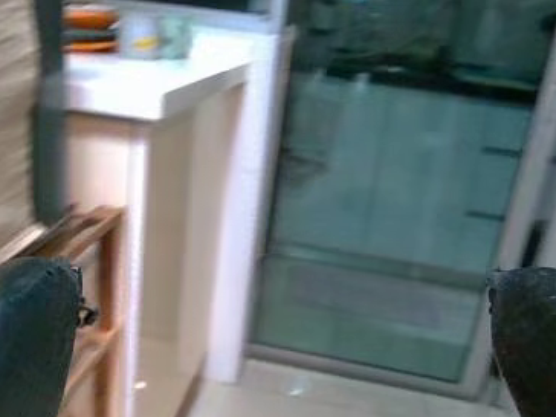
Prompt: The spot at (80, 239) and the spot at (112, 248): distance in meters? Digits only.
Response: 0.091

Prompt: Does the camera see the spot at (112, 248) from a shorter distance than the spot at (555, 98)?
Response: Yep

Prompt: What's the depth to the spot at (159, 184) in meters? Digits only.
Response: 0.869

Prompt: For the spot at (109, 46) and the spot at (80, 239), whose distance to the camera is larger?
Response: spot at (109, 46)

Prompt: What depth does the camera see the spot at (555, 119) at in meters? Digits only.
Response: 1.203

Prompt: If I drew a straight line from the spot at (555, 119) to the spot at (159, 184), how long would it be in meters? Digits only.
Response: 0.782

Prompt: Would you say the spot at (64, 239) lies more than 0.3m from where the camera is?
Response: Yep

